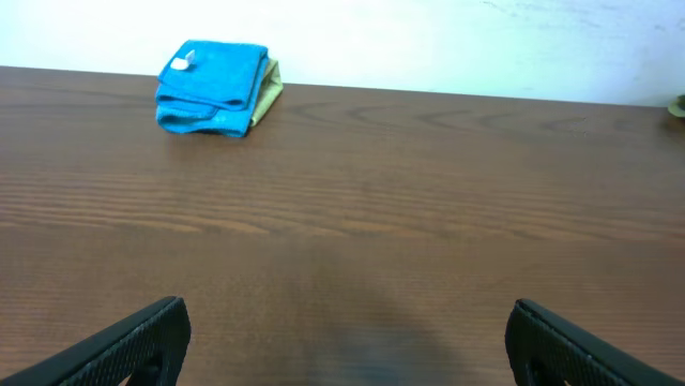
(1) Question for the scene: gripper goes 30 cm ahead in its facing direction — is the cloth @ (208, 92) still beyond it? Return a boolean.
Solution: True
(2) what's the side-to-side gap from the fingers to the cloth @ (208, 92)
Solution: Left: 17.2 cm
